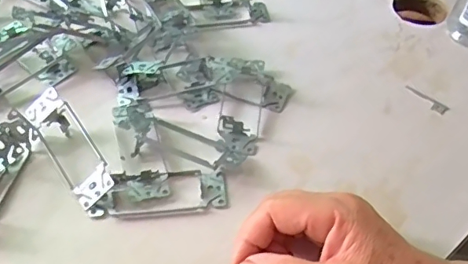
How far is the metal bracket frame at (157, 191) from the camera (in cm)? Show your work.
Edges: (86, 210), (228, 200)
Real size ≈ 11.1 cm
Size in the image = √((228 − 86)² + (210 − 200)²) = 142 px
Focal length ≈ 500 px
Depth = focal length × real size / size in the image = 500 × 11.1 / 142 = 39.1 cm
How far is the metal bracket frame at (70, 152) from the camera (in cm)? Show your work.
Edges: (37, 97), (102, 197)
Real size ≈ 9.6 cm
Size in the image = √((102 − 37)² + (197 − 97)²) = 119 px
Depth = focal length × real size / size in the image = 500 × 9.6 / 119 = 40.3 cm
